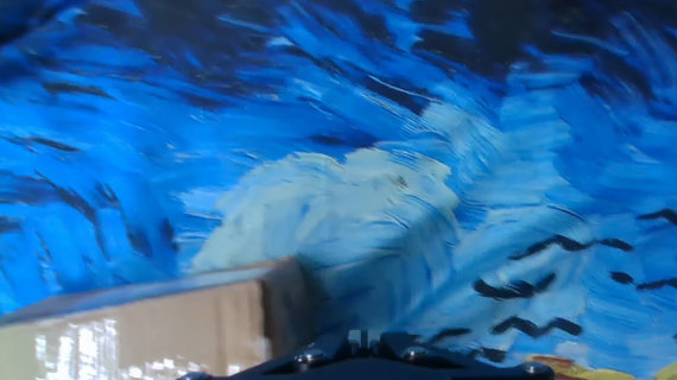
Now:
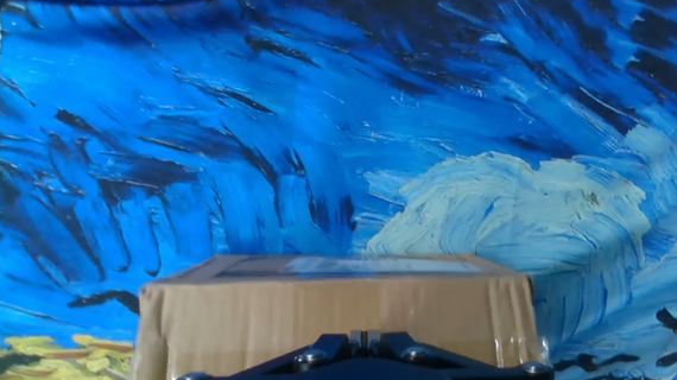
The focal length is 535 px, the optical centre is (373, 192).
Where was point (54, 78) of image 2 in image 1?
out of view
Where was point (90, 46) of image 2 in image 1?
out of view
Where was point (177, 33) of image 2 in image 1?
out of view
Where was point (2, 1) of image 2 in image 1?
out of view
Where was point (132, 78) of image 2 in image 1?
out of view
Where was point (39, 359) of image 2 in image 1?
out of view
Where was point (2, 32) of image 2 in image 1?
out of view
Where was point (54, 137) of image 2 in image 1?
out of view
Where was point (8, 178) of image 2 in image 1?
out of view
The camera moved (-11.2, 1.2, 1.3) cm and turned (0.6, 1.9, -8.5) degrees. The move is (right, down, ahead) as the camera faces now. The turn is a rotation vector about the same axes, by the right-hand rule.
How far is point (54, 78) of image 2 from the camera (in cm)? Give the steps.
Match in image 1: out of view, so can't triangulate
Estimated depth ≈ 42.8 cm
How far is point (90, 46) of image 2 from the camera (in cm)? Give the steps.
Match in image 1: out of view, so can't triangulate
Estimated depth ≈ 42.7 cm
